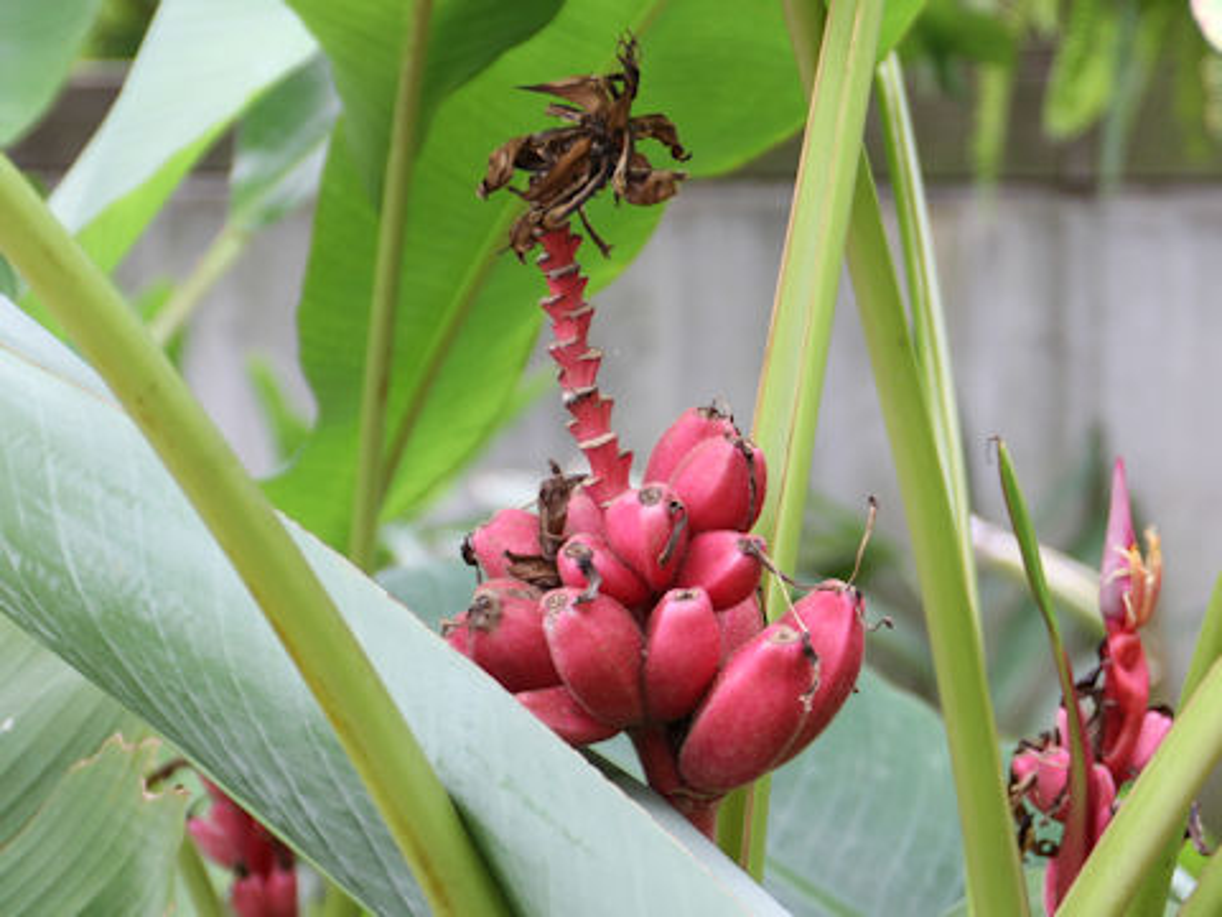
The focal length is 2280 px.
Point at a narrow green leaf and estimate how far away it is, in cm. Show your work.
Location: (1057, 653)
Edges: (1001, 444), (1083, 852)
Apparent size = sqrt((1083 - 1001)^2 + (852 - 444)^2) = 416 px
Physical size: about 16.5 cm
Depth = focal length * physical size / apparent size = 2280 * 16.5 / 416 = 90.4 cm
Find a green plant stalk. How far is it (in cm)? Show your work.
Location: (922, 296)
Edges: (887, 57), (978, 602)
Apparent size = sqrt((978 - 887)^2 + (602 - 57)^2) = 553 px
Physical size: about 25.0 cm
Depth = focal length * physical size / apparent size = 2280 * 25.0 / 553 = 103.1 cm
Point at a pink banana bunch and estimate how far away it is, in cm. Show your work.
Location: (653, 597)
Edges: (540, 240), (749, 780)
Apparent size = sqrt((749 - 540)^2 + (780 - 240)^2) = 579 px
Physical size: about 20.0 cm
Depth = focal length * physical size / apparent size = 2280 * 20.0 / 579 = 78.8 cm
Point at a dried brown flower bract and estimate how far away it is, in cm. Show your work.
Location: (586, 154)
Edges: (510, 230), (663, 115)
Apparent size = sqrt((663 - 510)^2 + (230 - 115)^2) = 191 px
Physical size: about 6.6 cm
Depth = focal length * physical size / apparent size = 2280 * 6.6 / 191 = 78.8 cm
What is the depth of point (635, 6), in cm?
117.0
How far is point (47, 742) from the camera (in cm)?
105.6
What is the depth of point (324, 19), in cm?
121.4
